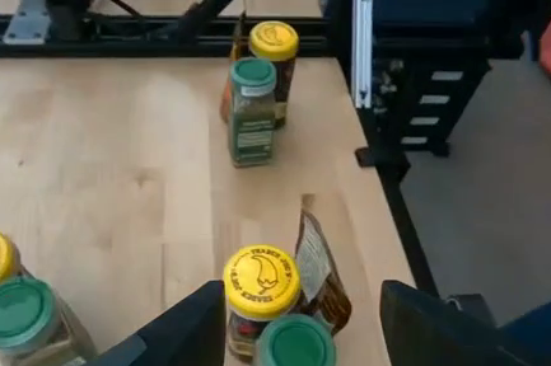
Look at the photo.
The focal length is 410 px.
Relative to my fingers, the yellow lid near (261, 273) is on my left.
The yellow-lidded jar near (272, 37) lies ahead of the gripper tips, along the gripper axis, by 36 centimeters.
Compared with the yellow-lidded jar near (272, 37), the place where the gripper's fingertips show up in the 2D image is lower.
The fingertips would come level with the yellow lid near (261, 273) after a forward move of 14 centimeters.
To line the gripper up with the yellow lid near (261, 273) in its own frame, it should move 1 centimeter to the left and 6 centimeters down.
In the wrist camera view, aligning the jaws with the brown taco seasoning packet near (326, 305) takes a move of 3 centimeters to the right and 9 centimeters down.
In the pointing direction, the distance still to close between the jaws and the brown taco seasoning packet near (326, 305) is 15 centimeters.
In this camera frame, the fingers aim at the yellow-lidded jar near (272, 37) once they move up.
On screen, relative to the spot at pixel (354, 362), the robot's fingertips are higher.
